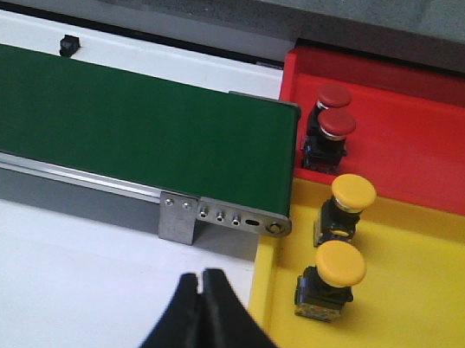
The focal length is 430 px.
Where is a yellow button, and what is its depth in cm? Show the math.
Pixel: (340, 263)
Edges: (317, 266), (363, 260)
Apparent size = √((363 - 317)² + (266 - 260)²) = 46 px
Actual size ≈ 3.6 cm
Depth = focal length × actual size / apparent size = 430 × 3.6 / 46 = 33.7 cm
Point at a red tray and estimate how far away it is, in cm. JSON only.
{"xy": [413, 144], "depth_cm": 53.1}
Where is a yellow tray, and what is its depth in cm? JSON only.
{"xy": [402, 344], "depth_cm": 35.9}
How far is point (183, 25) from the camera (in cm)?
60.3
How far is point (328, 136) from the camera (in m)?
0.43
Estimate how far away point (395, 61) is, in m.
0.58
